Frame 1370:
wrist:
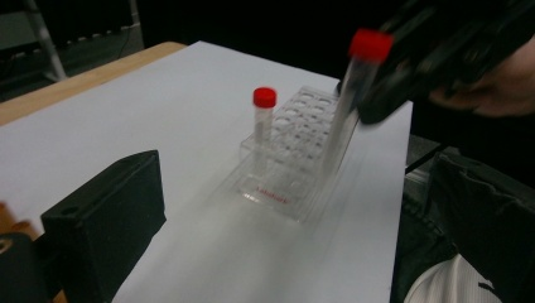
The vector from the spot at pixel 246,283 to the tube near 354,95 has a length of 7 inches.
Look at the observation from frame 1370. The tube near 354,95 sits 7 inches from the camera.
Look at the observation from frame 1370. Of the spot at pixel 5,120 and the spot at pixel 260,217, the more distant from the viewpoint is the spot at pixel 5,120.
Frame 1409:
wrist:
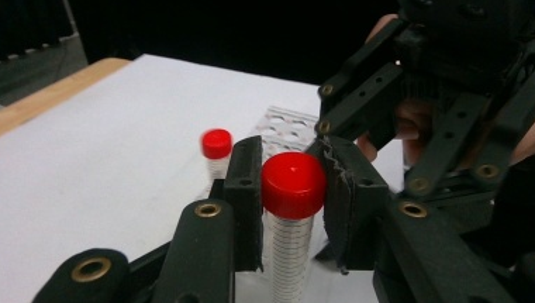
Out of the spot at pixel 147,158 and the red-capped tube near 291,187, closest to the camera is the red-capped tube near 291,187.
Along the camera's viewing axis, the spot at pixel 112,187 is 13 inches out.
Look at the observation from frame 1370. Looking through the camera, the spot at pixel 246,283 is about 9 inches away.
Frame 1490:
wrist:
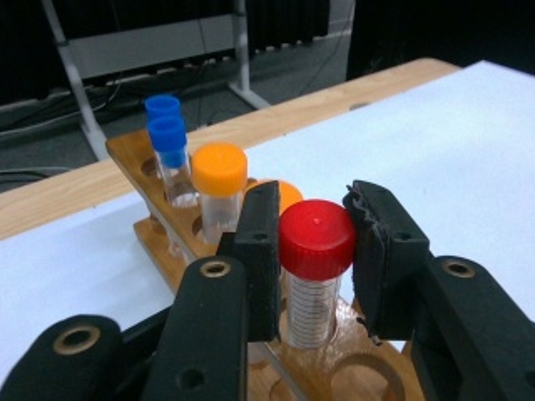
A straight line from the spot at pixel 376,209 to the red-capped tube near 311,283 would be 1 inch long.
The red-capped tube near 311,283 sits 3 inches from the camera.
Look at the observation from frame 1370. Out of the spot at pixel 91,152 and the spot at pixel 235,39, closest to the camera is the spot at pixel 91,152.
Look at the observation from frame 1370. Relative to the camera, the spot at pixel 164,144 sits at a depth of 14 inches.
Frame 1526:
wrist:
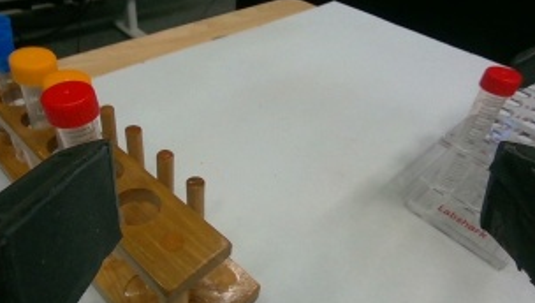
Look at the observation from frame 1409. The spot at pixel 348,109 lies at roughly 6 inches from the camera.
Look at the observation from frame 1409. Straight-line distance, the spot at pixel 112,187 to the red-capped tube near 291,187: 12 inches.
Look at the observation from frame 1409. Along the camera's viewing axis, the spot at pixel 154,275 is 3 inches out.
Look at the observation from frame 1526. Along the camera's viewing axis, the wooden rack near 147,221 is 7 inches out.
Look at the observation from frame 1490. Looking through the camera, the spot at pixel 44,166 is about 57 inches away.
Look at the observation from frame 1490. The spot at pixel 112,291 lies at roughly 10 inches from the camera.
